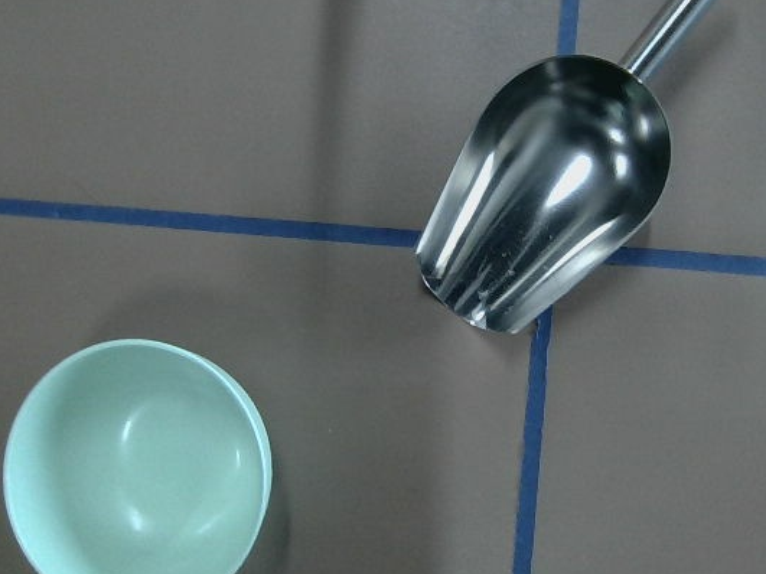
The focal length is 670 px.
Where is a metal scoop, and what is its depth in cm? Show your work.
Pixel: (558, 173)
Edge pixels: (519, 73), (669, 160)
Size in pixels = √((669 - 519)² + (160 - 73)²) = 173 px
Physical size ≈ 8.5 cm
Depth = focal length · physical size / size in pixels = 670 · 8.5 / 173 = 32.9 cm
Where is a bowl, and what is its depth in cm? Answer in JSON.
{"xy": [139, 462], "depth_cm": 38.3}
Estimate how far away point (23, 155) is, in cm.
40.0
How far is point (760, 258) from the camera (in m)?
0.356
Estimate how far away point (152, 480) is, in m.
0.382
